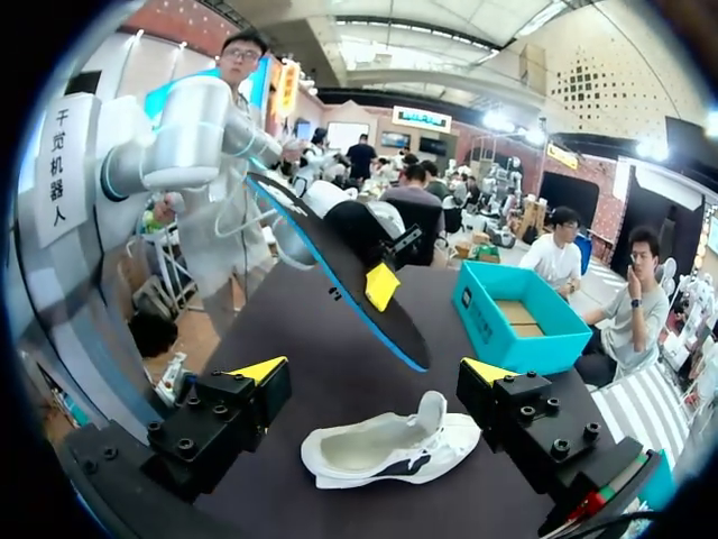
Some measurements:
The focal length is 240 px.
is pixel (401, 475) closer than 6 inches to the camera No
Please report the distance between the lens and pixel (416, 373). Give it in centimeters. Approx. 48.2 centimeters
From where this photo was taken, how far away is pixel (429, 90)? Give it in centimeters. Approx. 488.9 centimeters
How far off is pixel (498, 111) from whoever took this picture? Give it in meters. Approx. 4.638 meters
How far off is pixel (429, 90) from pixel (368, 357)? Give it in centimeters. Approx. 702.7 centimeters
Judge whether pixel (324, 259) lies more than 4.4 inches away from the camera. Yes
